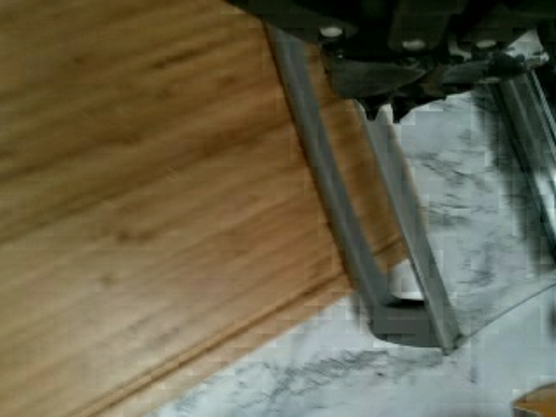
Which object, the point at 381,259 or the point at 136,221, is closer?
the point at 136,221

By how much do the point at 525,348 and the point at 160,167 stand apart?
1.089 feet

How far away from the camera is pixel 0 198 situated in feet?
1.118

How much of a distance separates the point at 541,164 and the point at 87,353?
37.5cm

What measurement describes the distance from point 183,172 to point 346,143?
128 millimetres

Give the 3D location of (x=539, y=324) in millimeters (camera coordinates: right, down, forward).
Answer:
(224, 99, 456)

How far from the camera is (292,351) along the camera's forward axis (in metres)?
0.393

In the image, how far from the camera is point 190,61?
0.391 meters

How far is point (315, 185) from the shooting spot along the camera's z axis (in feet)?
1.313

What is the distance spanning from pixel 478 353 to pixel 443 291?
0.118 metres

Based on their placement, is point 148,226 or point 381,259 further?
point 381,259

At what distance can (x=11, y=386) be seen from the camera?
323 mm

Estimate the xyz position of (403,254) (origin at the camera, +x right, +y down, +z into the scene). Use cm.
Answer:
(9.7, 3.5, 41.0)

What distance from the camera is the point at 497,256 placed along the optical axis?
45.7cm

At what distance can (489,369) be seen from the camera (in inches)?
17.12

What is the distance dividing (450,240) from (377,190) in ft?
0.281

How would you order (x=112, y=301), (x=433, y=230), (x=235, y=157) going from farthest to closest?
1. (x=433, y=230)
2. (x=235, y=157)
3. (x=112, y=301)

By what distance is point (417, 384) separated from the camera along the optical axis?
16.36 inches

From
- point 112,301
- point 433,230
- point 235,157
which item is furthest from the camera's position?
point 433,230

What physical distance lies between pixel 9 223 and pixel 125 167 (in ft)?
0.257

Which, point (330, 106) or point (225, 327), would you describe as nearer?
point (225, 327)

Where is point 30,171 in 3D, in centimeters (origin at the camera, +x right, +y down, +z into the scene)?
(-15.8, -2.4, 34.8)

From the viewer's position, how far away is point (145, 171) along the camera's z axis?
368mm
